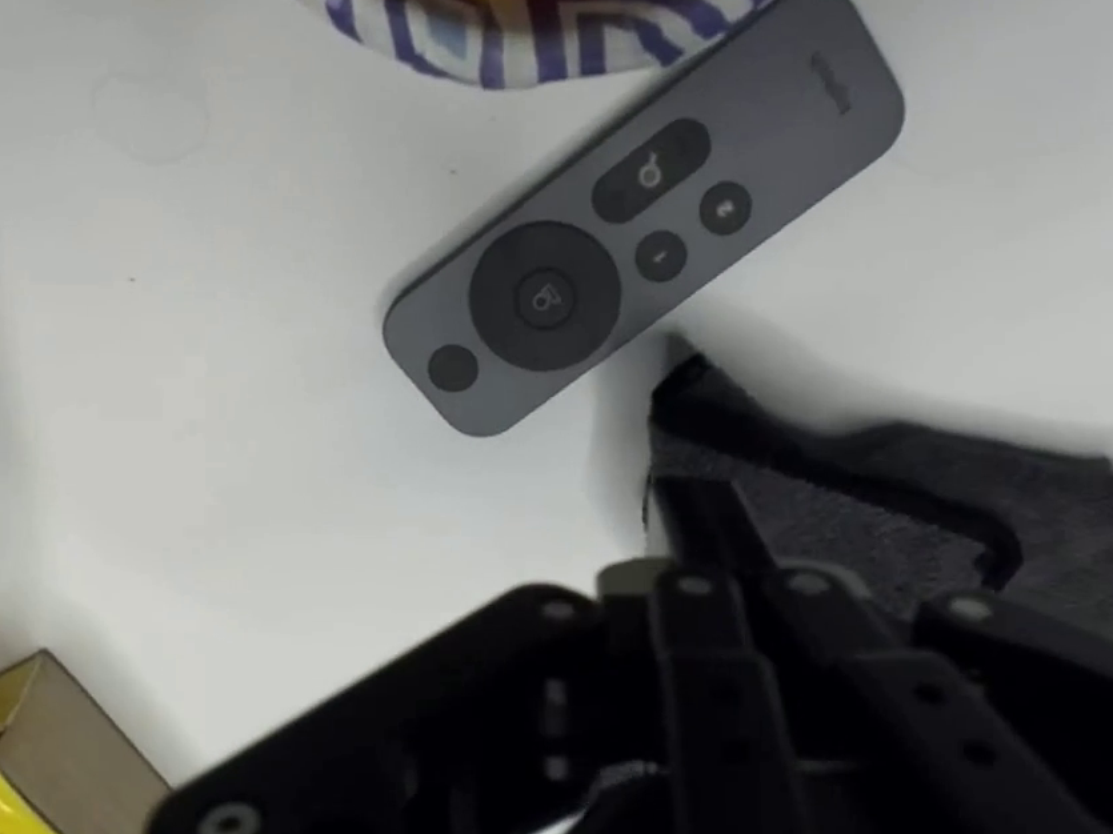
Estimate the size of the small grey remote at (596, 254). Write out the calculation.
True size ≈ 14.1 cm
Opposite edges: (421, 389), (874, 43)
Size in pixels = √((874 - 421)² + (389 - 43)²) = 570 px
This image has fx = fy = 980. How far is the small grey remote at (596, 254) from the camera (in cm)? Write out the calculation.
Depth = focal length · true size / size in pixels = 980 · 14.1 / 570 = 24.2 cm
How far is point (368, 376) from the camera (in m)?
0.266
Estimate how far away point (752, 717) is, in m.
0.093
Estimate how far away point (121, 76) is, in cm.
23.2
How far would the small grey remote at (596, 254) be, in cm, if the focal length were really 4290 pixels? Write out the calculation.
Depth = focal length · true size / size in pixels = 4290 · 14.1 / 570 = 106.1 cm
